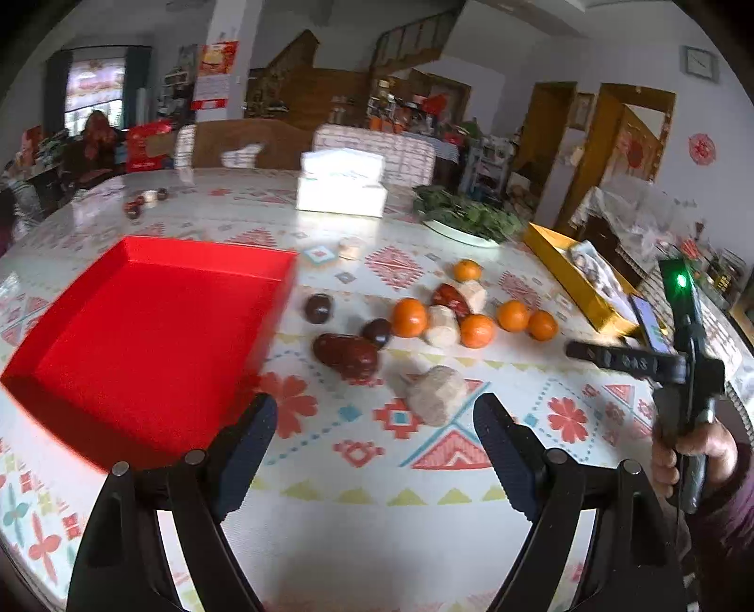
Which side of the frame, right or left, is free of the red tray near 147,356?
Right.
Would the gripper need to open wider for the dark brown fruit near 318,309 than for the tissue box near 344,196?
No.
On a crowded shelf, which would be harder to squeeze into a gap, the tissue box near 344,196 or the dark brown fruit near 318,309?
The tissue box.
Stitching this image onto the left end of a panorama, would the red tray near 147,356 sit nearer the stitch line than the far edge?
No.
